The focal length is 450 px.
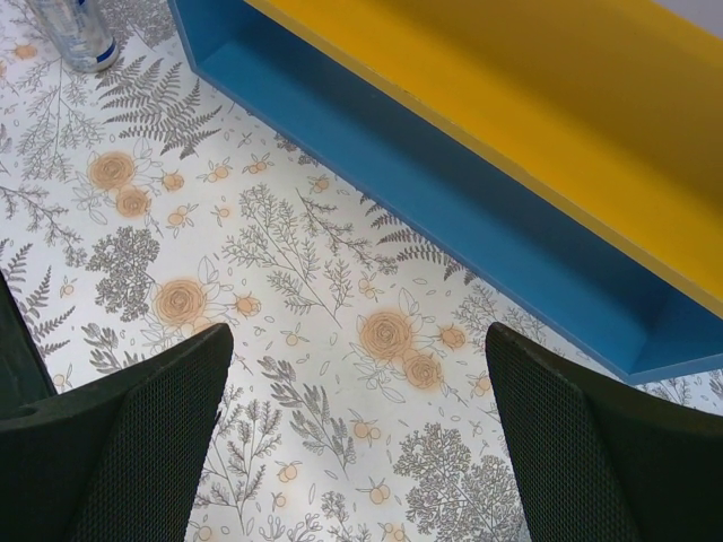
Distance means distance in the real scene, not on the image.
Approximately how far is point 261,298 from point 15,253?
0.210m

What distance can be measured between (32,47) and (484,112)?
1.511ft

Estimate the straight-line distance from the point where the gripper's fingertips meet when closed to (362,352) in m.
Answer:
0.217

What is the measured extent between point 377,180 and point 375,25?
0.138m

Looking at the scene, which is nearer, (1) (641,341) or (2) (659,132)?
(2) (659,132)

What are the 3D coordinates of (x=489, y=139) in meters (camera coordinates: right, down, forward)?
(0.078, -0.084, 0.271)

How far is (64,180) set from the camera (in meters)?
0.395

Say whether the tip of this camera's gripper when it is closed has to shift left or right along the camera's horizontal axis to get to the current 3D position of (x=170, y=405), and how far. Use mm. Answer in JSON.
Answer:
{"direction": "left", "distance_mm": 43}

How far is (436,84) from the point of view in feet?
0.929

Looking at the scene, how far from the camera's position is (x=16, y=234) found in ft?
1.223

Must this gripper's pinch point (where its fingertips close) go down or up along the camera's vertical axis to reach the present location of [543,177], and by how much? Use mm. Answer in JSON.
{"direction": "up", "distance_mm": 78}

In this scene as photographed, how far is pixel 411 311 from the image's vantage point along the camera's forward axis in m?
0.378

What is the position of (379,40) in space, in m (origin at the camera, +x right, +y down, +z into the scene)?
(0.011, -0.157, 0.293)

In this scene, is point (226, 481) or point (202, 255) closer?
point (226, 481)

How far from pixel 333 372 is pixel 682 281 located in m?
0.242

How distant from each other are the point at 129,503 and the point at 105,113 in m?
0.443

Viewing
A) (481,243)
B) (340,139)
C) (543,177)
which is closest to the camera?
(543,177)

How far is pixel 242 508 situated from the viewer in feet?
1.029

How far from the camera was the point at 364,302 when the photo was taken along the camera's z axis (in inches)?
14.85

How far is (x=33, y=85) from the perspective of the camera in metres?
0.428

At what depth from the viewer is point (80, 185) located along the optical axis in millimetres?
394

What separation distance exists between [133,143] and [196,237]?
0.118m

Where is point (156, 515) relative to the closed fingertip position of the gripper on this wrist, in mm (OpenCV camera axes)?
(-43, 32, -55)

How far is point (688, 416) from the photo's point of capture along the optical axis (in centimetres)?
7.4

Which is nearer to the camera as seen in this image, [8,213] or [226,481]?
[226,481]

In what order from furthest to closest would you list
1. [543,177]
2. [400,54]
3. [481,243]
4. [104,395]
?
[481,243] → [400,54] → [543,177] → [104,395]

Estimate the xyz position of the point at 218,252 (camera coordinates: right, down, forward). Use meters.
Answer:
(-0.124, -0.020, 0.382)
